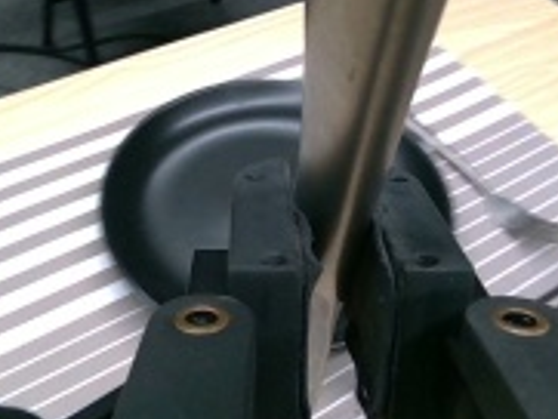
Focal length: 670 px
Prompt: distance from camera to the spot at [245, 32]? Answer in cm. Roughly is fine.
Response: approx. 55cm

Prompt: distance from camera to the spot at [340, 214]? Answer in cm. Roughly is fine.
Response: approx. 9cm

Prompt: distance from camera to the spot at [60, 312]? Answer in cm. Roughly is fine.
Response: approx. 37cm

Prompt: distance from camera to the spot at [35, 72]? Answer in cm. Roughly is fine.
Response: approx. 144cm

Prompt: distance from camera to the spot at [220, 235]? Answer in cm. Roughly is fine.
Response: approx. 40cm

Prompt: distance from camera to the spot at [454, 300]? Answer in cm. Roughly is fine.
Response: approx. 8cm

